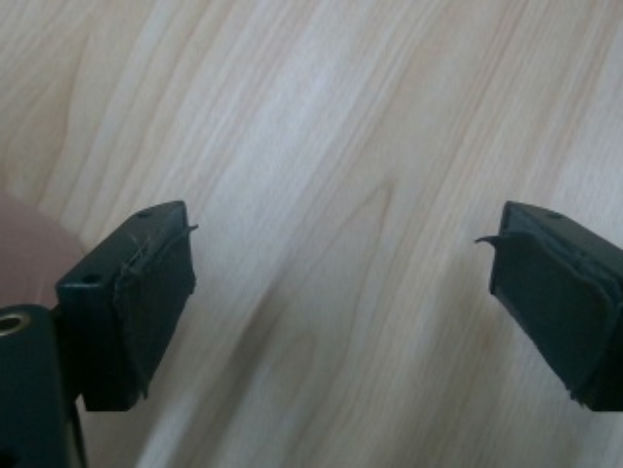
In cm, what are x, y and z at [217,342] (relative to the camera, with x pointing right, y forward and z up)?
(-2.7, 12.0, -3.1)

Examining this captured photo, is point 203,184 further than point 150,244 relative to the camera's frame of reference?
Yes

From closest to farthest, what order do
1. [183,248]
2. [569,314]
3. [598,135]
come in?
[569,314] < [183,248] < [598,135]

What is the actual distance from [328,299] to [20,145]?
0.129 m

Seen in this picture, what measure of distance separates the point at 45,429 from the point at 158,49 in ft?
0.477

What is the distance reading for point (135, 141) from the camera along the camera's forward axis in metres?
0.147

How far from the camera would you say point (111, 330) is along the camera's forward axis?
0.069 m

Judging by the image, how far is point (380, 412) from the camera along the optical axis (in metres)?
0.108

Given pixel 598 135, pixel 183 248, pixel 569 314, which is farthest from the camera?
pixel 598 135

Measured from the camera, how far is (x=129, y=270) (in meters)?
0.074

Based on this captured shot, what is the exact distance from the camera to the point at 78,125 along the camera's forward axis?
153mm

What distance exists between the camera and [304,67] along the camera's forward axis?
145 millimetres

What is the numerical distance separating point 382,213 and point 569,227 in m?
0.052

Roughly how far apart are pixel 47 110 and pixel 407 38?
13.4 cm

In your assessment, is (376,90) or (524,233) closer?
(524,233)

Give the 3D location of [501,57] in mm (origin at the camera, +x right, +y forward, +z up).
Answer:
(60, 134, 56)

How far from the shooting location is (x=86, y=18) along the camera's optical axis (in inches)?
6.73

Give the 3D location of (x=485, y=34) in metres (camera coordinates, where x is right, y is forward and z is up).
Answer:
(0.057, 0.137, 0.065)

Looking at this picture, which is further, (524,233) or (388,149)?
(388,149)

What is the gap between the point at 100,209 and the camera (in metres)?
0.140

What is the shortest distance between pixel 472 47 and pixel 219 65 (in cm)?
8.7

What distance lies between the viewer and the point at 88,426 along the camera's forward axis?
4.65 inches

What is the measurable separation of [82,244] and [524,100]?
14.6cm
